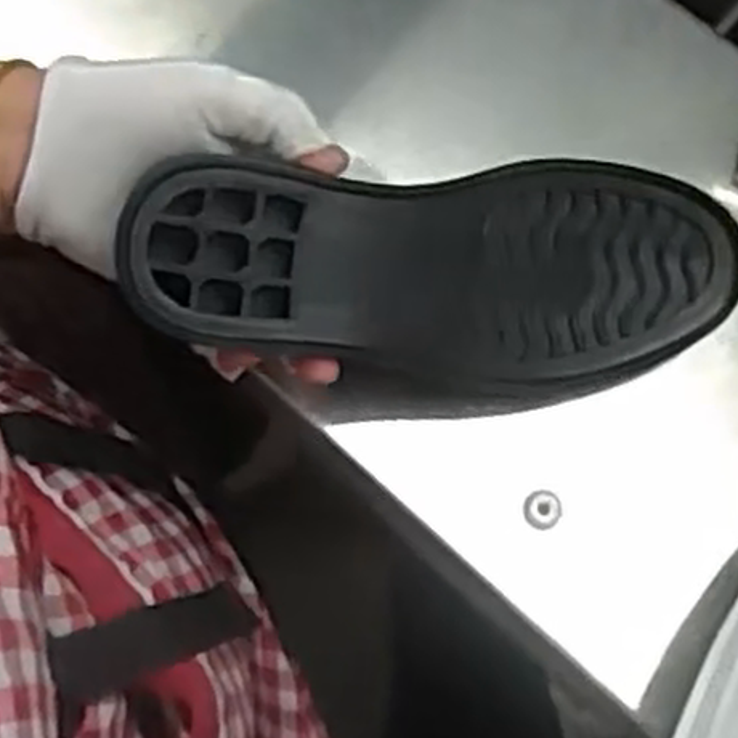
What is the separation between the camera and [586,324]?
456 mm

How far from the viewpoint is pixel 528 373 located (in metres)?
0.452

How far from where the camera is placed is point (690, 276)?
1.523 feet

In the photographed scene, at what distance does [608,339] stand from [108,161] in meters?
0.194

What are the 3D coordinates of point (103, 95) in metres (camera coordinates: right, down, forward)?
(-0.091, -0.093, 0.407)

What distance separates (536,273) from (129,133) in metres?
0.154

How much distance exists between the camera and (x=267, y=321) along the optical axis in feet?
1.361

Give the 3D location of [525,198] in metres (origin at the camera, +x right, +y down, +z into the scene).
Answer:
(0.056, -0.062, 0.438)

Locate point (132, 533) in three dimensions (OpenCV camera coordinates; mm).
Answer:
(-96, 65, 502)

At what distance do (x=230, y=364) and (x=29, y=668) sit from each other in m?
0.141

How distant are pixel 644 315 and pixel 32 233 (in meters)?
0.225

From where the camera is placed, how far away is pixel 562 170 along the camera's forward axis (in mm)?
441

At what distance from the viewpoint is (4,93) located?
0.416 m

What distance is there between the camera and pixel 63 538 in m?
0.463

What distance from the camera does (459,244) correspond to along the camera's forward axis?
0.432 meters

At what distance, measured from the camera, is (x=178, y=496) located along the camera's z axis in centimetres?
56.5
